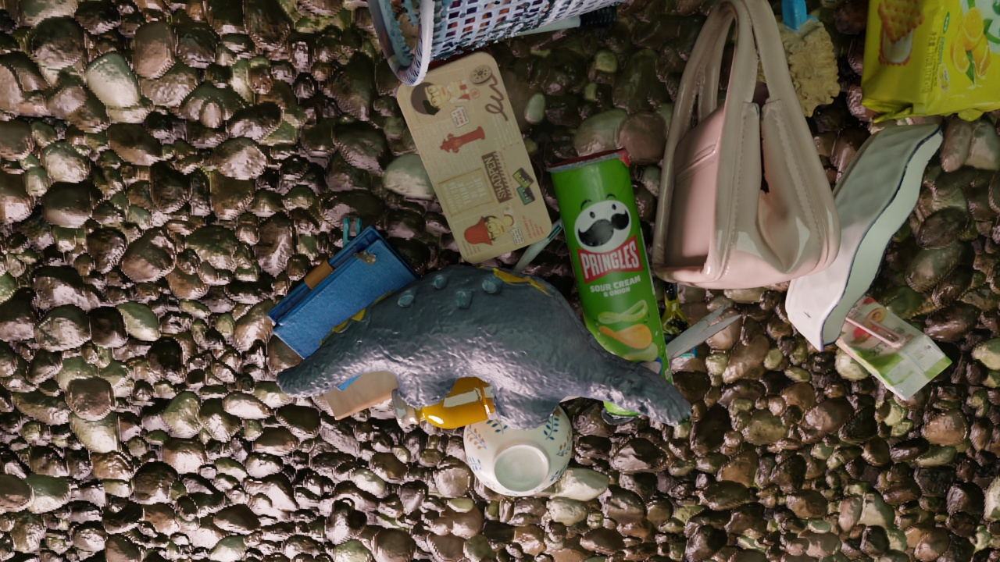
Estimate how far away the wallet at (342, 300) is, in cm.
66.7
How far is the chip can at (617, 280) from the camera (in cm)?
64.5
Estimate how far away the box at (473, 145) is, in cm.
62.3
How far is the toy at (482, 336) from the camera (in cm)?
61.5
